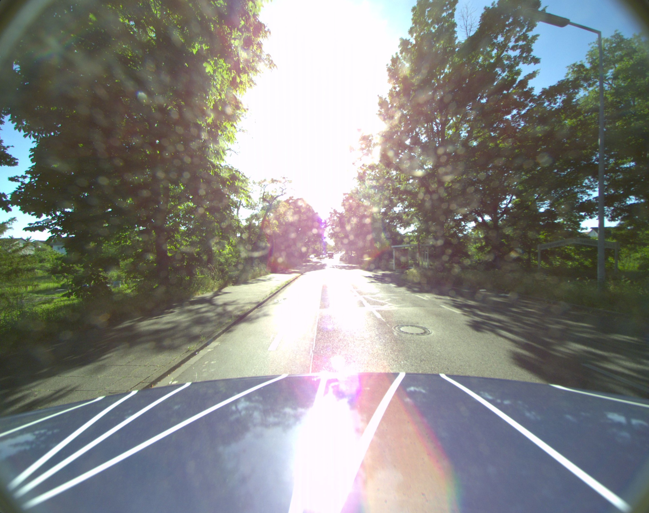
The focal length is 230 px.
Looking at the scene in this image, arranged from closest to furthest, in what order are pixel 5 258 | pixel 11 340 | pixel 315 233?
pixel 11 340 < pixel 5 258 < pixel 315 233

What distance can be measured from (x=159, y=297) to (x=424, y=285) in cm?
1160

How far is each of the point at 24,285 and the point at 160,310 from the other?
7.06 metres

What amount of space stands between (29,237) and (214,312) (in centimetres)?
548

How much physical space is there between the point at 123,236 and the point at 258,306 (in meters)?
8.58

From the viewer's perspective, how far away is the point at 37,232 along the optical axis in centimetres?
662

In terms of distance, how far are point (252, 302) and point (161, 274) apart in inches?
169

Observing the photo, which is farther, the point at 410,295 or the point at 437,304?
the point at 410,295

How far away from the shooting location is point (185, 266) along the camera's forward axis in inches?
376

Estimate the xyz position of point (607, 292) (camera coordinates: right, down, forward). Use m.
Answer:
(7.42, 0.89, 6.00)

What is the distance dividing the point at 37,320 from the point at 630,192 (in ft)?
61.2

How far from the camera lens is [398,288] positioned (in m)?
11.9

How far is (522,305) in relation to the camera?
7394 millimetres

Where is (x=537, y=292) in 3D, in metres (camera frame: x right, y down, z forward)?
(7.63, 1.20, 8.19)

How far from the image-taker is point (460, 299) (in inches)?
338

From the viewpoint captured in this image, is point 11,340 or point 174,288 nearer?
point 11,340

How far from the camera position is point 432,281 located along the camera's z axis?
39.7ft

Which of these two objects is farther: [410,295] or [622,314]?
[410,295]

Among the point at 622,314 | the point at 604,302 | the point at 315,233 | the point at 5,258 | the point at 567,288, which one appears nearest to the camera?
the point at 622,314

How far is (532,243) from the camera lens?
78.0 ft

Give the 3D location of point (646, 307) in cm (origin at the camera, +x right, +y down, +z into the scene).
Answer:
(744, 113, 529)

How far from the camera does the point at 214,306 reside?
24.9 ft

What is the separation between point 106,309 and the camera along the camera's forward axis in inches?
223
